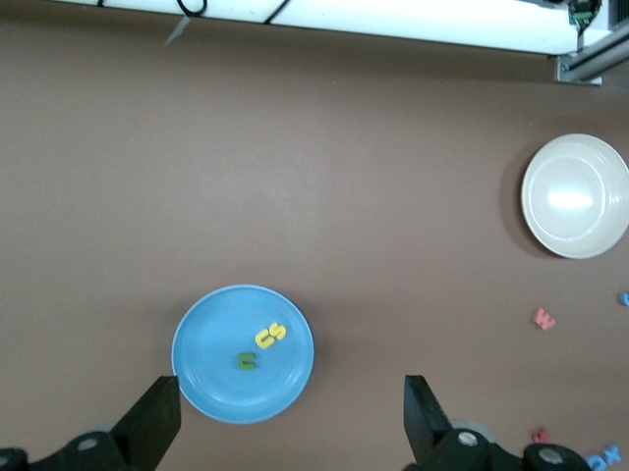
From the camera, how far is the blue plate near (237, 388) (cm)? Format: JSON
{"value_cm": 55.4}
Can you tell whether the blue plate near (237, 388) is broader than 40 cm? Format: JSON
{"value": false}
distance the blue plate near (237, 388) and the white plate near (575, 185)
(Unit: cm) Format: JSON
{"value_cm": 62.1}
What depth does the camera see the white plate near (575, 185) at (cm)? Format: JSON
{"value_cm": 61.6}
